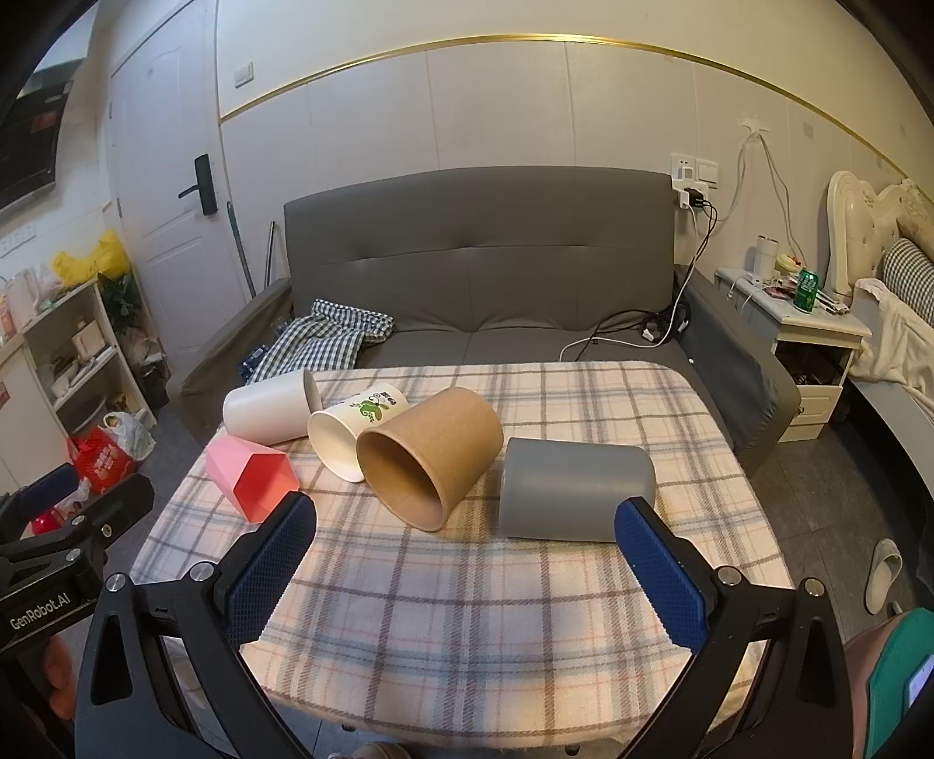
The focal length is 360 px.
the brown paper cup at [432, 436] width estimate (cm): 7
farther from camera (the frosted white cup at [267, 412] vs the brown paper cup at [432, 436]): frosted white cup
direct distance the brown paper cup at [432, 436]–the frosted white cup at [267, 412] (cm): 20
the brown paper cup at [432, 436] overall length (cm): 12
